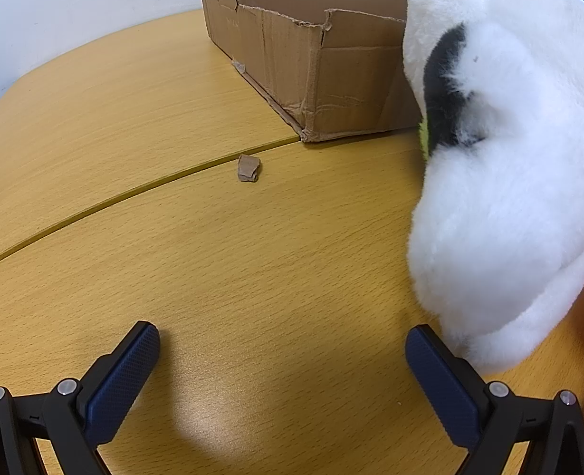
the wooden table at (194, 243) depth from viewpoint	13.8 centimeters
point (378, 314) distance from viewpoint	12.0 centimeters
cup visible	N
